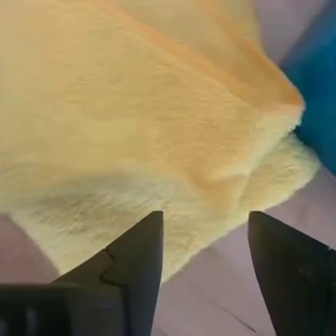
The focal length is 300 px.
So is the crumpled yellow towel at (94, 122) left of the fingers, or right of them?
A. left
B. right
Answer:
A
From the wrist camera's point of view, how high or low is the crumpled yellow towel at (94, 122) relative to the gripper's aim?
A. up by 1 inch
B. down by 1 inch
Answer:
A
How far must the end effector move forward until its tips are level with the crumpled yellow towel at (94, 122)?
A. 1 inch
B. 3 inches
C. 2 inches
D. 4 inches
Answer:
C
